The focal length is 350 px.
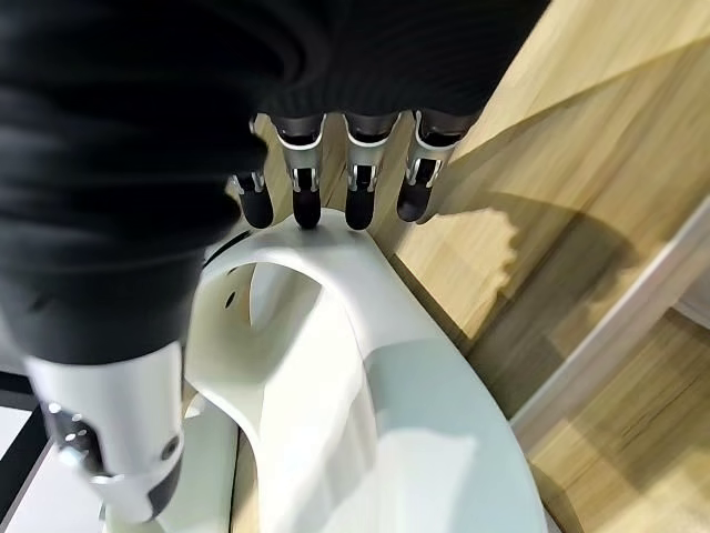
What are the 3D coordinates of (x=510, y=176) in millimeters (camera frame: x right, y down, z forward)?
(78, -48, 158)

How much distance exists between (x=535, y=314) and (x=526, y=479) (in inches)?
3.07

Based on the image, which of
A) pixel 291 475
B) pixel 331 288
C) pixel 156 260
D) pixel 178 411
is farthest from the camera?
pixel 291 475

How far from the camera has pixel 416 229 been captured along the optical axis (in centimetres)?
20.4

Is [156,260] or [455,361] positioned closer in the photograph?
[156,260]

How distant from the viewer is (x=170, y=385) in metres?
0.07

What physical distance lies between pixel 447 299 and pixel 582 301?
0.06 m

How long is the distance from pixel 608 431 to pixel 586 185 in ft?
0.35

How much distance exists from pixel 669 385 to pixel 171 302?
0.18 meters

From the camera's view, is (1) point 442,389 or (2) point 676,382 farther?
(2) point 676,382

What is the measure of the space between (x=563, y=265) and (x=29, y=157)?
0.510ft

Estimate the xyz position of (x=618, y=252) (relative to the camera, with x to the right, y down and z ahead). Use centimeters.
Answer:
(9.6, -1.1, 12.1)

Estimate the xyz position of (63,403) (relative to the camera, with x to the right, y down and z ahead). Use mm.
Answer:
(-51, 22, 65)

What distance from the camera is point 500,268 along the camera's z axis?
0.16m

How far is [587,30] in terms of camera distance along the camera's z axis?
0.14m

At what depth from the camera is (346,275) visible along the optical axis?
12.7 centimetres

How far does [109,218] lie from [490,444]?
0.300ft

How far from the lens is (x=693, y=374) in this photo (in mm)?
133

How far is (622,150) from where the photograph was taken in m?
0.12

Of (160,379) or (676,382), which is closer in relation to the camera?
(160,379)

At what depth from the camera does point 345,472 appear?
0.479 ft

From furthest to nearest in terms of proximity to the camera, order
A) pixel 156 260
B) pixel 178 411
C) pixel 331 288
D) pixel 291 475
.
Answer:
pixel 291 475 → pixel 331 288 → pixel 178 411 → pixel 156 260

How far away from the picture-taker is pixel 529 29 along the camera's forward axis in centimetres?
6.5
